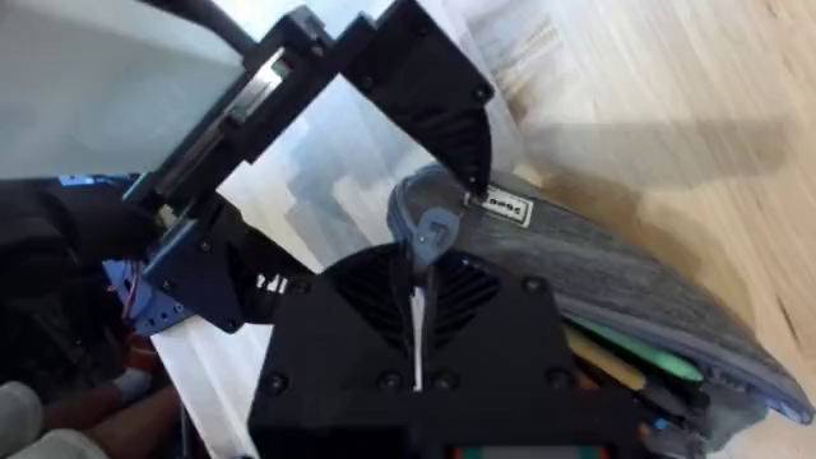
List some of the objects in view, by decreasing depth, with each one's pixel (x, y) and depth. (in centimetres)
yellow pencil: [579, 344], 24.4 cm
green pen: [666, 361], 22.6 cm
gray pencil case: [593, 273], 22.0 cm

